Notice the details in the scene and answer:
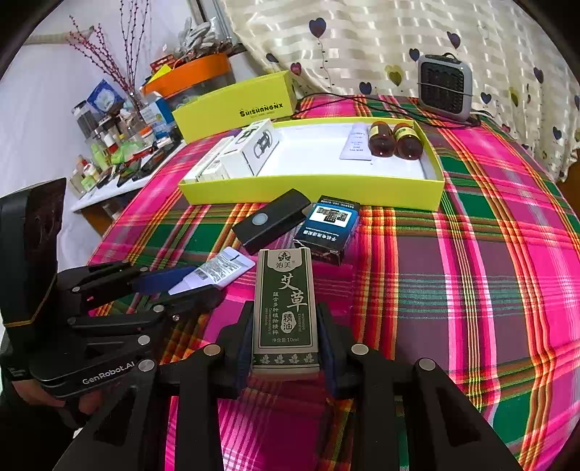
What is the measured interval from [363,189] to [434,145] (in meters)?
0.184

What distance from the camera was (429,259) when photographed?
0.144 m

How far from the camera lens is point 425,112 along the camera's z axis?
1.101 ft

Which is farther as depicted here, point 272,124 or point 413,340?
point 272,124

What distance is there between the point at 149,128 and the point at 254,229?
0.710 metres

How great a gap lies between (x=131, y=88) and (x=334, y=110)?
30.45 inches

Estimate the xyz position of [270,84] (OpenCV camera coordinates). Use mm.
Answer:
(-35, -330, 359)

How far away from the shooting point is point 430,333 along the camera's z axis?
4.42 inches

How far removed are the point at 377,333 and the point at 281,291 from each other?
0.067 meters

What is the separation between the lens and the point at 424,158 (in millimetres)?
204

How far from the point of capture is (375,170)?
0.725 feet

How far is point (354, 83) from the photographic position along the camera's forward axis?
48.2 cm

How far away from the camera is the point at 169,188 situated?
1.054ft

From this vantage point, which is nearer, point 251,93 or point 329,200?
point 329,200

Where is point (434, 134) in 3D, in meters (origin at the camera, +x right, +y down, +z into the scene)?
(0.230, -0.180, 0.263)

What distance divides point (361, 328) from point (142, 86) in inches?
33.69

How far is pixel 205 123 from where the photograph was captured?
43.0 centimetres

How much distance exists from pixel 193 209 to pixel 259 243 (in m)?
0.132

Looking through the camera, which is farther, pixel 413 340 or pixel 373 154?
pixel 373 154

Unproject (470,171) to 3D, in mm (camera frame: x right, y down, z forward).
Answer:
(223, -95, 194)

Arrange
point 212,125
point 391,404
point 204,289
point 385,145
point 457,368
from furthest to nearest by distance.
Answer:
point 212,125
point 385,145
point 204,289
point 457,368
point 391,404

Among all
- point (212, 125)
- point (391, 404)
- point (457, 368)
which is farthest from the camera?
point (212, 125)

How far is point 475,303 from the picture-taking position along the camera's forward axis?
0.112 m
